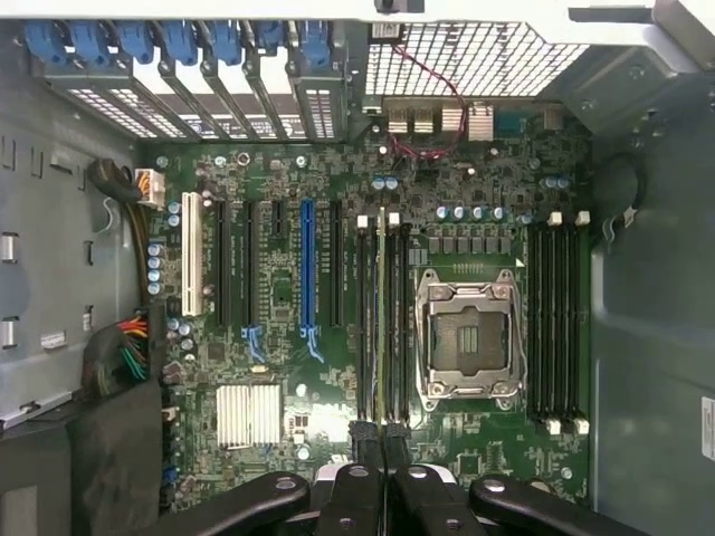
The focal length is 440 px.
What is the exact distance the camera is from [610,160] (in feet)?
0.971

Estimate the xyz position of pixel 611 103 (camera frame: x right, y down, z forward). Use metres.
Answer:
(0.141, -0.094, 0.241)

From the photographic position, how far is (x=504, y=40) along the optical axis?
21.3 centimetres

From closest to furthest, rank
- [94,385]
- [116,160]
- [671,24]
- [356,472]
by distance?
1. [356,472]
2. [671,24]
3. [94,385]
4. [116,160]

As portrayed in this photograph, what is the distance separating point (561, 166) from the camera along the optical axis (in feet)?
1.059

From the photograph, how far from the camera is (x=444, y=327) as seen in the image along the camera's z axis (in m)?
0.318

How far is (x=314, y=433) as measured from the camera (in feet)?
1.046

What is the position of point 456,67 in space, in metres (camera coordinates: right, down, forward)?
(0.055, -0.114, 0.243)

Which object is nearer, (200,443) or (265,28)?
(265,28)

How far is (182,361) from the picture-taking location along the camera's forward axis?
31.7 centimetres

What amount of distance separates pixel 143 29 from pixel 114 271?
15.6 cm

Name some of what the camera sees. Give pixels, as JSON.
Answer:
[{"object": "ram", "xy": [382, 302]}]

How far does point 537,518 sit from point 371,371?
0.785 ft

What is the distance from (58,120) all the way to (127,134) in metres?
0.067

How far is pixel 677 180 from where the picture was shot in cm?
23.5

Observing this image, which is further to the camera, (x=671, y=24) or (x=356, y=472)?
(x=671, y=24)

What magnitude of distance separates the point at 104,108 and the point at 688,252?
32.8 cm

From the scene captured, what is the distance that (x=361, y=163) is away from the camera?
32.0cm
